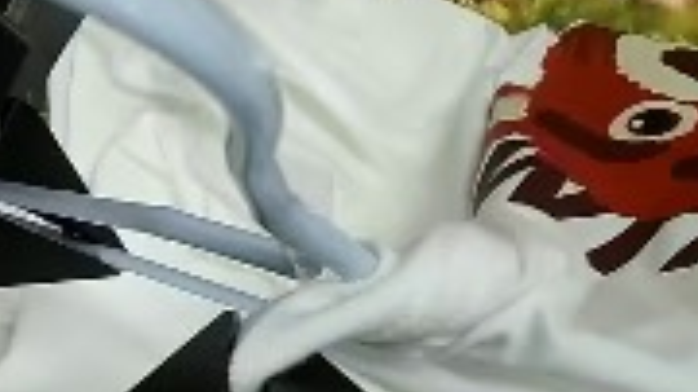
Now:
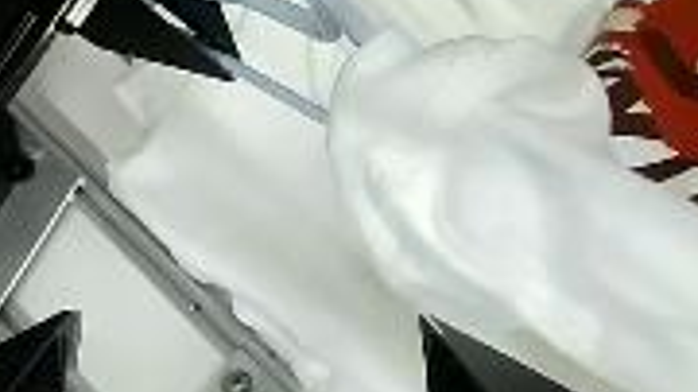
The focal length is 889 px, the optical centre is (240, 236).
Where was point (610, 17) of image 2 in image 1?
[495, 108]
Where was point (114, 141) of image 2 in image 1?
out of view
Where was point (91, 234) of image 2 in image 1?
out of view
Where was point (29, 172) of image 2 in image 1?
out of view
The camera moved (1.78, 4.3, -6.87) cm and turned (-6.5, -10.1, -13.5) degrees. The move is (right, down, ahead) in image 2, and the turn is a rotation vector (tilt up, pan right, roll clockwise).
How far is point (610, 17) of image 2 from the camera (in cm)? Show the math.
Match in image 1: (495, 108)
Lens distortion: small
Corrected for the turn = (495, 108) rotated by (6.5, 10.1, 13.5) degrees = (720, 80)
Shift in x = 720 - 610 = 110 px
Pixels from centre = 720 - 240 = 480 px
Depth = (focal length × move right - pixels from centre × move ahead) / shift = (889 × 1.78 - 480 × (-6.87)) / 110 = (1582.42 - (-3297.6)) / 110 = 4880.02 / 110 = 44.4 cm
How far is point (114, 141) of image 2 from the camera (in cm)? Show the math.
Match in image 1: out of view, so can't triangulate
Depth by eye ≈ 62.3 cm
